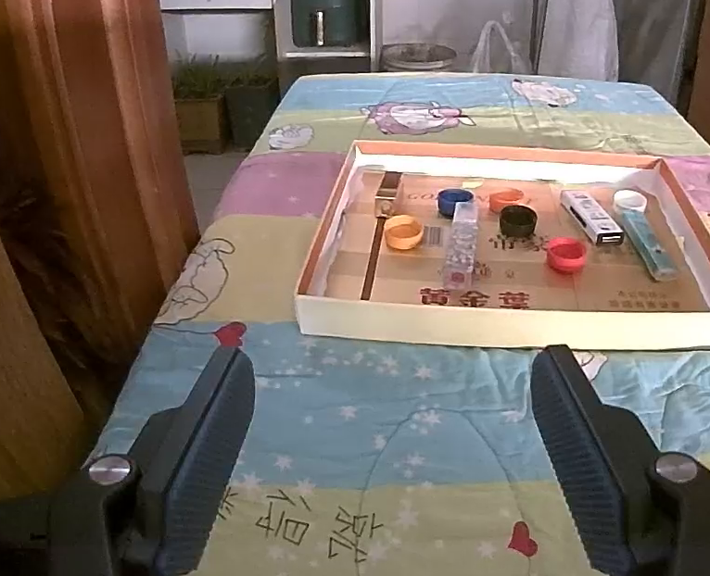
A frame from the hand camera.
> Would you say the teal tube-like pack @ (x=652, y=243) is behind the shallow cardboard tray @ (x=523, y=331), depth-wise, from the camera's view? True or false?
True
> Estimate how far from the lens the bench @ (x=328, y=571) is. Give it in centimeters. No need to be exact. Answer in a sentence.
From the lens, the bench @ (x=328, y=571) is about 24 cm away.
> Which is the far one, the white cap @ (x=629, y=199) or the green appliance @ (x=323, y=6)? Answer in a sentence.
From the camera's viewpoint, the farther of the white cap @ (x=629, y=199) and the green appliance @ (x=323, y=6) is the green appliance.
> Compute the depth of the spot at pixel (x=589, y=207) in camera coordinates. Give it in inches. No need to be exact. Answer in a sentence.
The spot at pixel (x=589, y=207) is at a depth of 18 in.
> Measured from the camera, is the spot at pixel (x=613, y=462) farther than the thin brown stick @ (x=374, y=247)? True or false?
False
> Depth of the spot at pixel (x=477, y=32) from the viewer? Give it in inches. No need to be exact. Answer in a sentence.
In camera coordinates, the spot at pixel (x=477, y=32) has a depth of 82 in.
